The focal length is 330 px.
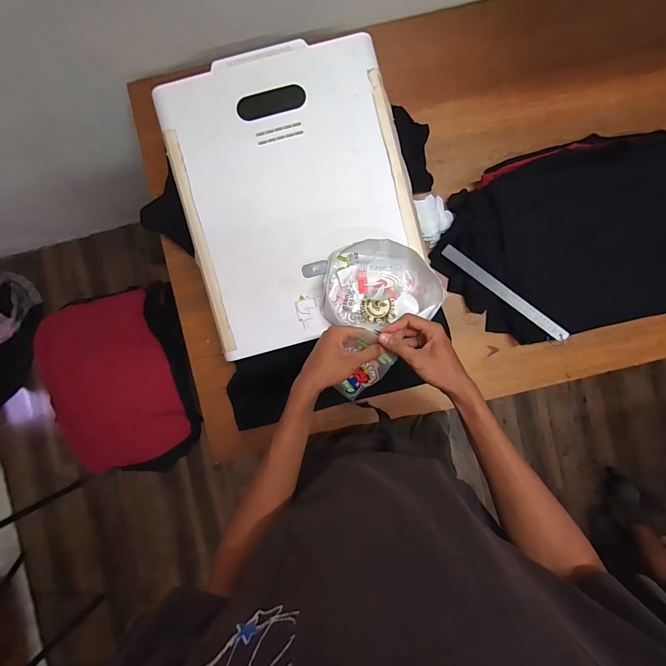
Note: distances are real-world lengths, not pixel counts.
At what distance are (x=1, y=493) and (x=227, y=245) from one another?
6.004ft

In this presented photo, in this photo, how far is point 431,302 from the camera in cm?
57.3

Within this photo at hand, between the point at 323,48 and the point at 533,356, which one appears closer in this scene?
the point at 323,48

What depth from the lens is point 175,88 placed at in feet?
1.879

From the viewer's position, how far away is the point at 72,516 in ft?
5.014

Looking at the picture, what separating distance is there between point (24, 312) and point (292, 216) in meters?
1.694

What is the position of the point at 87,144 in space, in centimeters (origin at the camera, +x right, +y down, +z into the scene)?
(-113.8, -87.2, 152.7)

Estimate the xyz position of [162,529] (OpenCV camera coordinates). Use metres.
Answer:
(-0.843, 0.976, 1.634)

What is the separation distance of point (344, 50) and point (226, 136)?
256 millimetres

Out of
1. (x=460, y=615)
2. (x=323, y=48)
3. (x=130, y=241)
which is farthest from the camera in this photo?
(x=130, y=241)

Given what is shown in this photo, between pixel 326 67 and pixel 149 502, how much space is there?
6.203ft

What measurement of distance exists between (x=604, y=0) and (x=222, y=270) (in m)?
1.086

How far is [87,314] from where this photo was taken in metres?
0.874

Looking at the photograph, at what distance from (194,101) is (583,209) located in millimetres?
839

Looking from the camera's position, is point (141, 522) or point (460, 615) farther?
point (141, 522)

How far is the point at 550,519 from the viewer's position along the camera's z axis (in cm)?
37.9

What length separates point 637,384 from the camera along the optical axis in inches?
60.47

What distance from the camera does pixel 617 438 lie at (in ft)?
5.180

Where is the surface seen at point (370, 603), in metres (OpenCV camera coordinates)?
(0.026, 0.190, 0.231)

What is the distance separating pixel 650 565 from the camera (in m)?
1.213

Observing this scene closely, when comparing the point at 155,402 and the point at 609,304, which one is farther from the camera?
the point at 155,402

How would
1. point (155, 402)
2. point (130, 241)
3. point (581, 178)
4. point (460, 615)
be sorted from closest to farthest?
point (460, 615)
point (581, 178)
point (155, 402)
point (130, 241)

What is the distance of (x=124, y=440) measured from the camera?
93.7 centimetres
